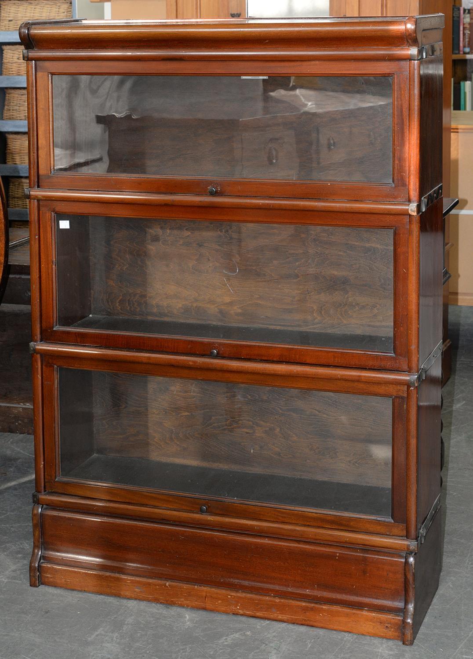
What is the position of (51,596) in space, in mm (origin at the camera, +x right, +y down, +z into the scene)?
(-527, 759, 2600)

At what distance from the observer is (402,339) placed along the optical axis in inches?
87.3

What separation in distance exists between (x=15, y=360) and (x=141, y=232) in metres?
1.51

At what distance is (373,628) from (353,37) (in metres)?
1.48

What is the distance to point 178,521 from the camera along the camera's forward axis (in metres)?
2.51

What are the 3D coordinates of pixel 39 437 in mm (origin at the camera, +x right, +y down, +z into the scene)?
(-556, 306, 2586)

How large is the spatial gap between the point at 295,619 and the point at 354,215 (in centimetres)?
108

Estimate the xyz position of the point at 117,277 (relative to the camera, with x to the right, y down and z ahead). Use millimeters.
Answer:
(-333, -145, 2562)

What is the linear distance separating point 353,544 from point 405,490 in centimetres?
20

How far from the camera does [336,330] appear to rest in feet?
7.84

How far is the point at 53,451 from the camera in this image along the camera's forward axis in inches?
102

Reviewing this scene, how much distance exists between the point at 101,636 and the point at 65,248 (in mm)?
1038

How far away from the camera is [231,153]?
2322mm

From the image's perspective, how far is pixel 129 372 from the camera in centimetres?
251

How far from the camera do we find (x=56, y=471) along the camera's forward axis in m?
2.61

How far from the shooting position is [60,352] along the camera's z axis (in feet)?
8.28

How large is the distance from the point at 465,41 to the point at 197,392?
452cm

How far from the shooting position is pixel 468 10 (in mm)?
6156
